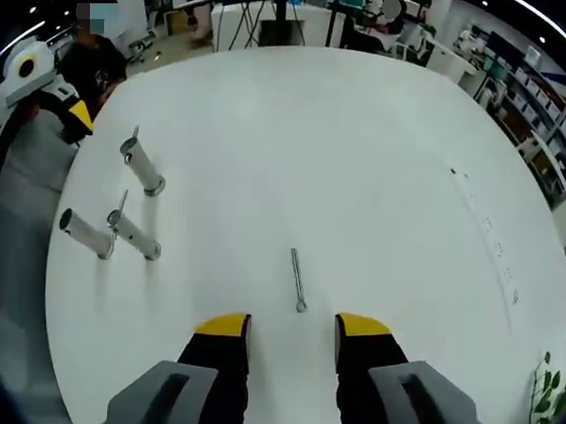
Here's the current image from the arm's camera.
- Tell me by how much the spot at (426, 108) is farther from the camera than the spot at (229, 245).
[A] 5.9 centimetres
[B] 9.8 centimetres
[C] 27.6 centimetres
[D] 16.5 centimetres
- D
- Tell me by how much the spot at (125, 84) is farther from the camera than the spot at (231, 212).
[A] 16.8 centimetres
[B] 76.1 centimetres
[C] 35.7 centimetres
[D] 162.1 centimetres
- A
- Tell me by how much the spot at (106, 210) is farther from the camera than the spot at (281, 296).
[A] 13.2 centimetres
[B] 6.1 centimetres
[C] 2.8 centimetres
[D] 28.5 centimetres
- C
